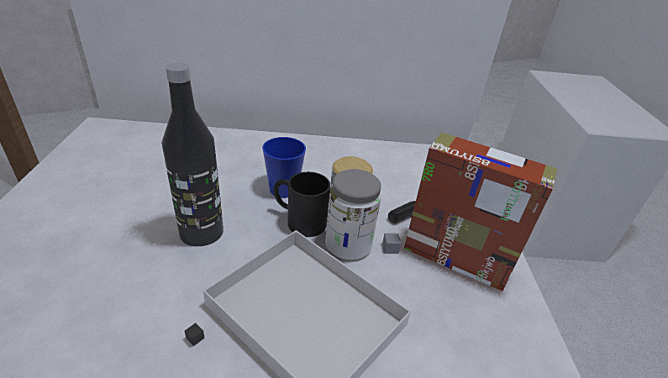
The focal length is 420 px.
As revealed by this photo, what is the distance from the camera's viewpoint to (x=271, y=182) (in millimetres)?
823

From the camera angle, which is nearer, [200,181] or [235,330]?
[235,330]

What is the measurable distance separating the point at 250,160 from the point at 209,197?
27.9 centimetres

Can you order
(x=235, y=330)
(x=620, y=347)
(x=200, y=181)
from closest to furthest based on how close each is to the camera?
(x=235, y=330), (x=200, y=181), (x=620, y=347)

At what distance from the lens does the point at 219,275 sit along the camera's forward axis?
0.671 meters

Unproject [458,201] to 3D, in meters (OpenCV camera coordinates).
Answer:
(0.191, 0.019, 0.647)

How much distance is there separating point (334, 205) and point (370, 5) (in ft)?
1.718

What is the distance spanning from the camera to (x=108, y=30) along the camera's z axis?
987 millimetres

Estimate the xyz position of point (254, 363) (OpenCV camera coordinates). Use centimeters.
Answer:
(-10.6, 23.1, 55.6)

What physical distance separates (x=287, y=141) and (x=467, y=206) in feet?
1.232

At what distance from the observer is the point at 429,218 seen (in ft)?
2.267

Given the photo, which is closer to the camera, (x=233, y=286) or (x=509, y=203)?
(x=509, y=203)

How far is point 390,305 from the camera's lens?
62.9 centimetres

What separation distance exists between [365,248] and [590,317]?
1.322m

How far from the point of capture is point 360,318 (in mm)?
622

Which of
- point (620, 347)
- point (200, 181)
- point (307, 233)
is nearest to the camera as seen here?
point (200, 181)

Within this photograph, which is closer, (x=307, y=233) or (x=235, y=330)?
(x=235, y=330)

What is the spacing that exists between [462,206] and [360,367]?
28.3 centimetres

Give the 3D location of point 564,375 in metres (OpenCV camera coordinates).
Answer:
(0.317, 0.256, 0.579)

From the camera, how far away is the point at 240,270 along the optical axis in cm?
65.0

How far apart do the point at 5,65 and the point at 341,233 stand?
2.486m

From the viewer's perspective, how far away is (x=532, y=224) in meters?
0.606

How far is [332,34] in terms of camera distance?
981 mm
